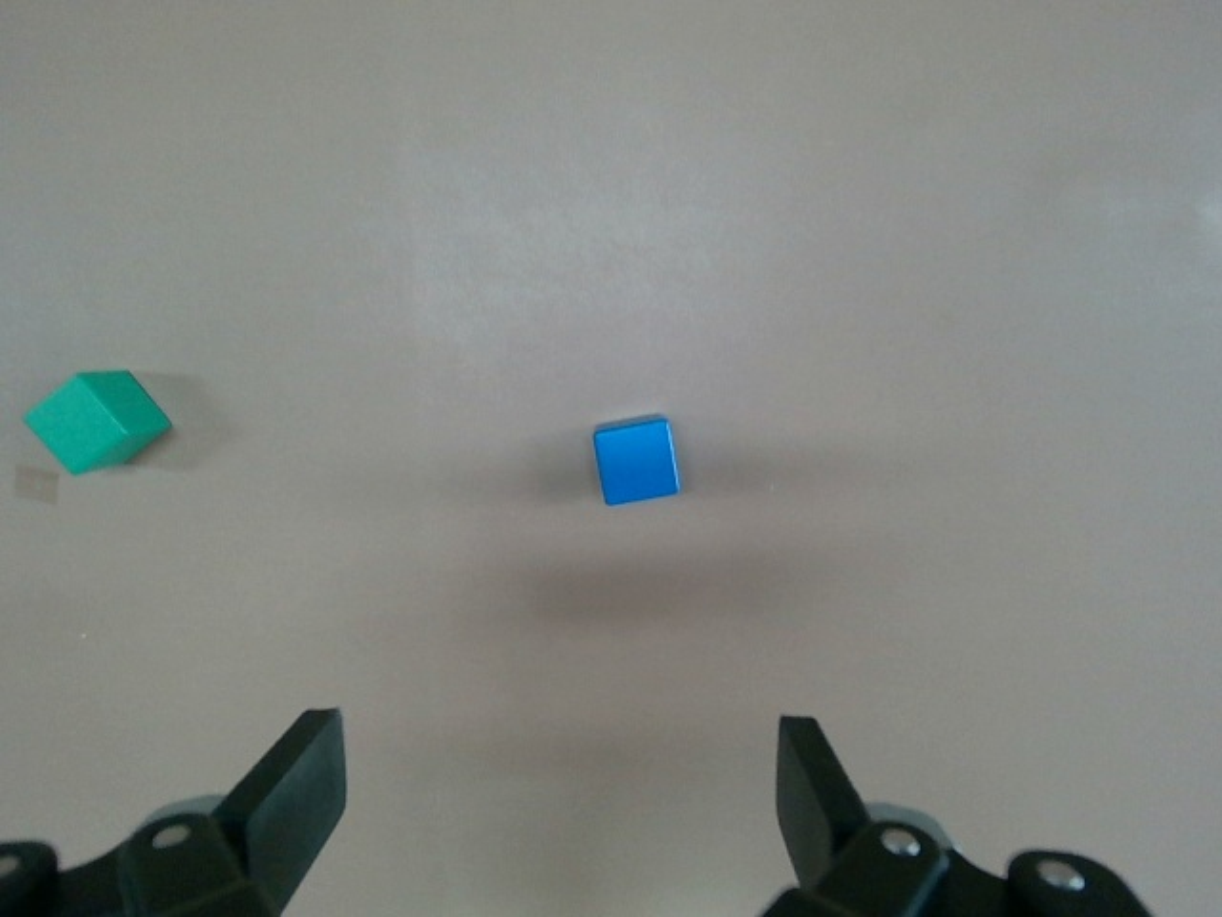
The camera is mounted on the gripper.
the blue block width across (meters): 0.053
